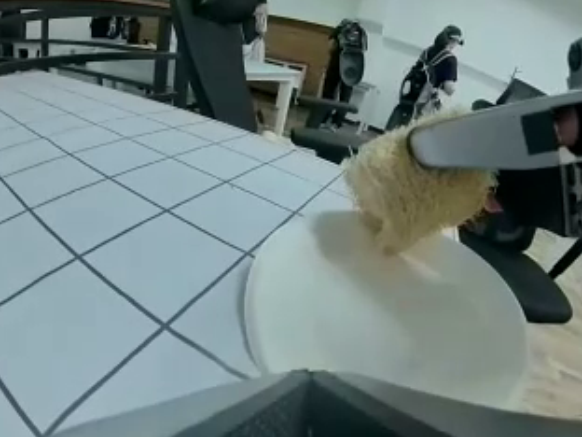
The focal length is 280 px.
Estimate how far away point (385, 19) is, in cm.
350.2
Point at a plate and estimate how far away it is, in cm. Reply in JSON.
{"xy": [381, 322], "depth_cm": 15.6}
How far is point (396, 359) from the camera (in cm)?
14.1
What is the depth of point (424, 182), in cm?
15.8
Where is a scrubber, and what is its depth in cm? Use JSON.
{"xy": [415, 189], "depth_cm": 16.1}
